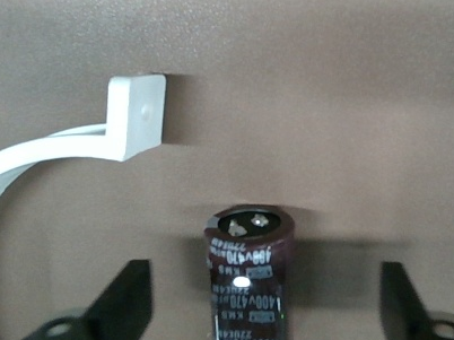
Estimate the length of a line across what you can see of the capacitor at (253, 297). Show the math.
Actual size ≈ 2.3 cm
Opposite edges: (211, 297), (285, 297)
Size in the image = 285 - 211 = 74 px
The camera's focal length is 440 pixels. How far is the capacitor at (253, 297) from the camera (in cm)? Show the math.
Distance from the camera = focal length × actual size / size in the image = 440 × 2.3 / 74 = 13.7 cm
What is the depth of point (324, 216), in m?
0.156
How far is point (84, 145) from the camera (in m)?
0.132
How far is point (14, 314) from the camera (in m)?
0.182
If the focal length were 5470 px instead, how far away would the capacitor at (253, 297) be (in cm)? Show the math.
Distance from the camera = focal length × actual size / size in the image = 5470 × 2.3 / 74 = 170.0 cm
